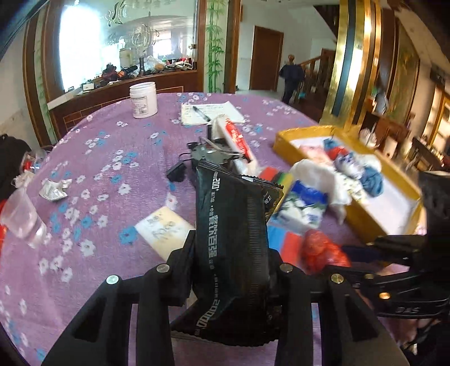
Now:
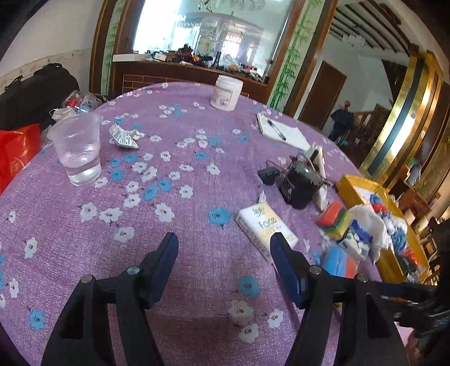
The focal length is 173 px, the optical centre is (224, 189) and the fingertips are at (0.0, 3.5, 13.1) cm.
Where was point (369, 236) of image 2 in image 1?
[321, 195]
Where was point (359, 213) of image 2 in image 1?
[301, 171]
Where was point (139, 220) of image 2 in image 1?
[73, 260]
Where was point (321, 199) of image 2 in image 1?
[242, 174]
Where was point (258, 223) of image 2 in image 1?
[151, 234]
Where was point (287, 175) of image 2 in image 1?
[192, 165]
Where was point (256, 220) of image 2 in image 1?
[149, 231]
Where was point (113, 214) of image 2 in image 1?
[58, 262]
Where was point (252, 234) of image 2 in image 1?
[150, 246]
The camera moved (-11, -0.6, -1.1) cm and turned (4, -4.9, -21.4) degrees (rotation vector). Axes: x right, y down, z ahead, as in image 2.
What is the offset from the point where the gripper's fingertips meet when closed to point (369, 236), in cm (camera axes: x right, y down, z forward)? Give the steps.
In image 1: (321, 195)
Lens distortion: too large to triangulate
Depth by eye ≈ 21.0 cm
Right of the camera ≈ 24.8 cm
Down from the camera ≈ 8.0 cm
Offset = (right, down, depth) - fingertips = (24.8, 8.0, 21.0) - (0.0, 3.5, 13.1) = (24.8, 4.5, 7.9) cm
Between the fingers? no
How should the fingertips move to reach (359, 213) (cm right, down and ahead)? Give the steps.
In image 1: (301, 171)
Lens distortion: too large to triangulate
Depth by eye ≈ 24.2 cm
Right of the camera ≈ 24.4 cm
Down from the camera ≈ 4.4 cm
Offset = (right, down, depth) - fingertips = (24.4, 4.4, 24.2) - (0.0, 3.5, 13.1) = (24.4, 0.9, 11.1) cm
Between the fingers? no
